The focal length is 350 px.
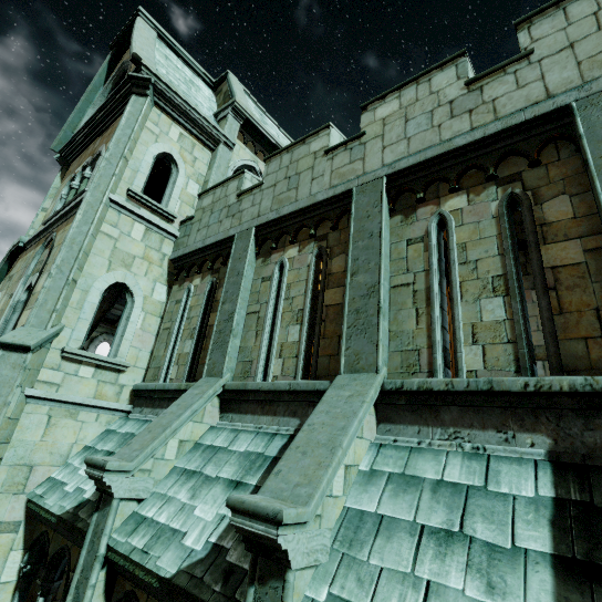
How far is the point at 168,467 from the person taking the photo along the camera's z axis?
19.0ft

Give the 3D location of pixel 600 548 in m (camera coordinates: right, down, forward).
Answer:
(2.18, 1.79, 2.67)

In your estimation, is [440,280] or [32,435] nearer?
[440,280]

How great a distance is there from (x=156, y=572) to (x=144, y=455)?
1.58 m

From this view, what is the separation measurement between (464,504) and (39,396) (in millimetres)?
7823

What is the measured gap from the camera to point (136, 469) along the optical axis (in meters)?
5.29

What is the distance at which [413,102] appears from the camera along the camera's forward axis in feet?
20.5

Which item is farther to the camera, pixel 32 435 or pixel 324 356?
pixel 32 435

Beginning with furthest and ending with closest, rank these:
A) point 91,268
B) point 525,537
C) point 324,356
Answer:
point 91,268, point 324,356, point 525,537

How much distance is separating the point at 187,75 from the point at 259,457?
1434 cm

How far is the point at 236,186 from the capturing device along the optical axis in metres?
9.26

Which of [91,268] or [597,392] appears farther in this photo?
[91,268]

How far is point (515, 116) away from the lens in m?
4.79

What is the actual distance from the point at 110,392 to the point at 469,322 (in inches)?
313

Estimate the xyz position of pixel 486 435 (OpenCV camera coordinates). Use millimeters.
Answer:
(2009, 1449, 3913)

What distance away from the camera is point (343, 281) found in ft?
19.7

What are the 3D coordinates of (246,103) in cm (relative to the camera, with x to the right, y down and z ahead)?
(-212, -764, 1329)

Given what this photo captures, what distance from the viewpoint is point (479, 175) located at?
511 centimetres

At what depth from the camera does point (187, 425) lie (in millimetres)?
6140

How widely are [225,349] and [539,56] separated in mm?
6949

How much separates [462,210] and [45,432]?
8858 mm

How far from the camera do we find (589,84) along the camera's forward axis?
14.1ft

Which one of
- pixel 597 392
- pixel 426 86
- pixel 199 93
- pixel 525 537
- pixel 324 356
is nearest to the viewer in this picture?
pixel 525 537
